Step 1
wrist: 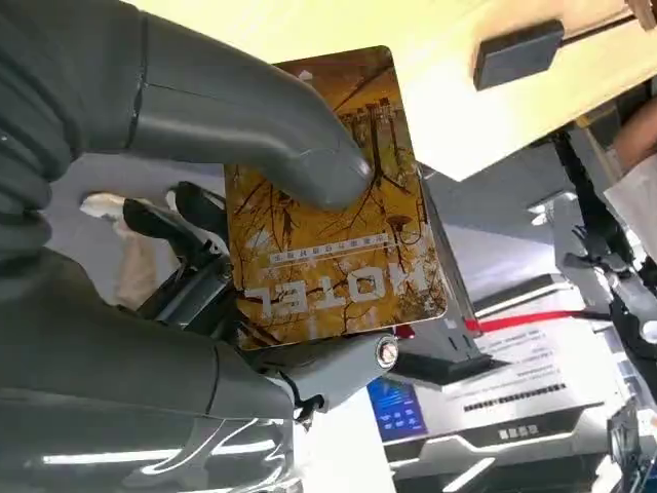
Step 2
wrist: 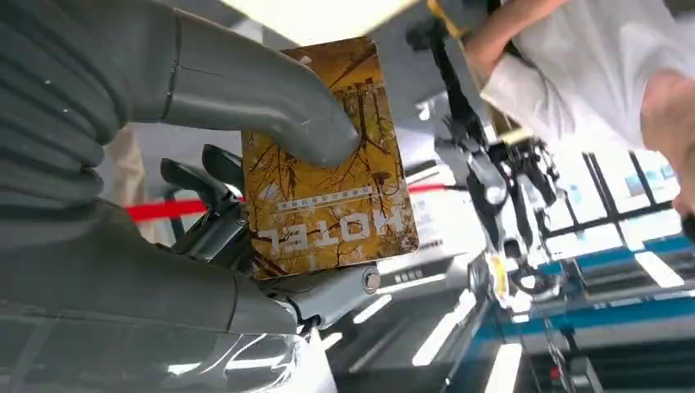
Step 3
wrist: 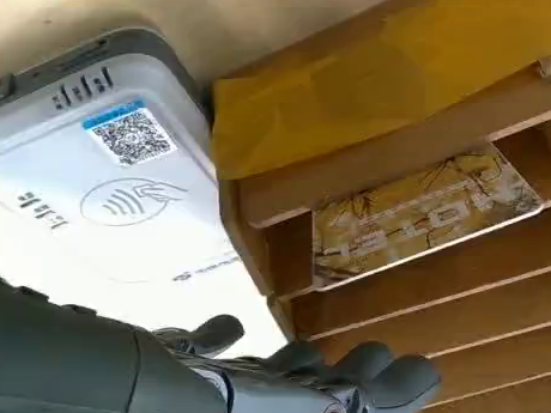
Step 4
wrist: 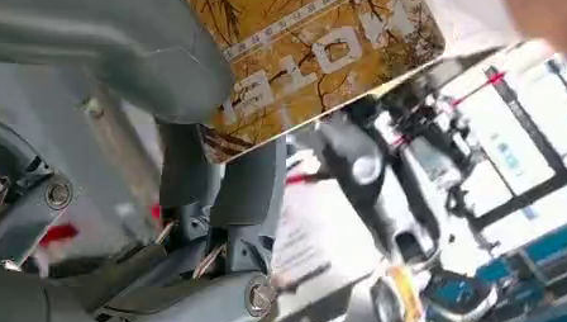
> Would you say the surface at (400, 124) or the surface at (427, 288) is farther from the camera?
the surface at (400, 124)
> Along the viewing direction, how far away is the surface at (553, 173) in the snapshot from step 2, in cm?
approx. 394.9 cm
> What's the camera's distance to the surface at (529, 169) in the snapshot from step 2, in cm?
approx. 393.1 cm
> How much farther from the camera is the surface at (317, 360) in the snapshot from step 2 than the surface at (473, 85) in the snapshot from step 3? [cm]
348.8 cm
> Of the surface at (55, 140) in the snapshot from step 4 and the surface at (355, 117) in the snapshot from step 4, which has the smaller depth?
the surface at (55, 140) in the snapshot from step 4
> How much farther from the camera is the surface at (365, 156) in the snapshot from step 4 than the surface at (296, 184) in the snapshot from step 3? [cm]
162.7 cm
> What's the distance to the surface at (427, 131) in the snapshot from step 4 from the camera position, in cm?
approx. 421.9 cm
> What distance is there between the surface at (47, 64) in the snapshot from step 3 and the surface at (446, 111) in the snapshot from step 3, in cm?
approx. 12.5 cm
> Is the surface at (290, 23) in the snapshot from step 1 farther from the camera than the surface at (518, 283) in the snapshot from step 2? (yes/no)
no
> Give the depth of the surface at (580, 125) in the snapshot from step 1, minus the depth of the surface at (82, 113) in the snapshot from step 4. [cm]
80.7 cm
